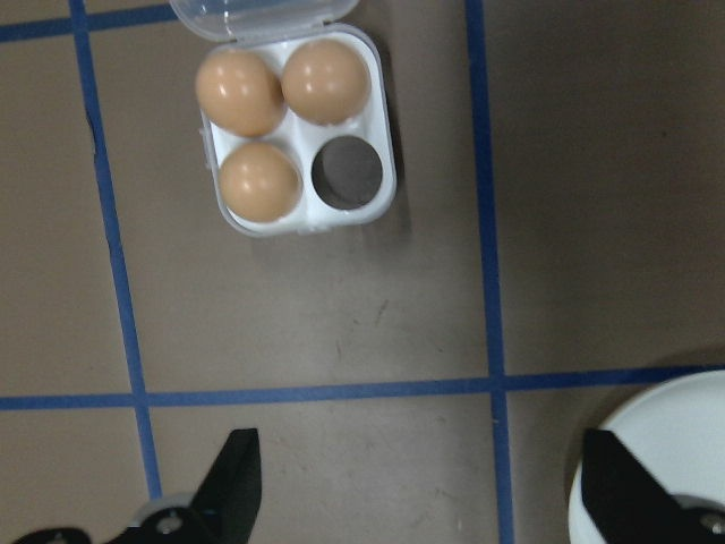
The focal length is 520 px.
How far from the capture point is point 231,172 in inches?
10.74

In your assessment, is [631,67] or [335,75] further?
[631,67]

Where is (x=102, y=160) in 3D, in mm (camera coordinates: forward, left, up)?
(335, 169, 72)

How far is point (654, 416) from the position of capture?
1.048ft

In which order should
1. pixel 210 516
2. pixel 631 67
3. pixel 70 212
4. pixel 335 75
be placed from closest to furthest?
pixel 210 516, pixel 335 75, pixel 631 67, pixel 70 212

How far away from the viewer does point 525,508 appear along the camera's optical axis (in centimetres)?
34.3

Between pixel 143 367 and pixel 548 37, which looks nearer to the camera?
pixel 548 37

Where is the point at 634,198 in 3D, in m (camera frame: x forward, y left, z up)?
(0.308, -0.157, 0.043)

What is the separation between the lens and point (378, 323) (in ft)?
1.09

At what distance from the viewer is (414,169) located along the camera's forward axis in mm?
317

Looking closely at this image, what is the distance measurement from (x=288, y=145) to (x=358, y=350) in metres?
0.14

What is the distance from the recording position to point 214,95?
263mm

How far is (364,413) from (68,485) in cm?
22.3

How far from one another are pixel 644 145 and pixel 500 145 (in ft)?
0.27

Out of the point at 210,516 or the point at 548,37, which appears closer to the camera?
the point at 210,516

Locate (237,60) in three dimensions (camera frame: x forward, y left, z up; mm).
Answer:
(265, 66, 107)

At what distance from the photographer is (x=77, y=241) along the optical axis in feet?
1.13

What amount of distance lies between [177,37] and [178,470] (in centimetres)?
28.4

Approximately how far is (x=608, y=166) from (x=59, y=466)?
1.371ft

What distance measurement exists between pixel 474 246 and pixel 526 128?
2.96 inches

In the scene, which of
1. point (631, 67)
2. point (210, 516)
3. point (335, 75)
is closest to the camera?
point (210, 516)

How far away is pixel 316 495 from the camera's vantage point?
0.36m

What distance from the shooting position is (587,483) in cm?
13.7
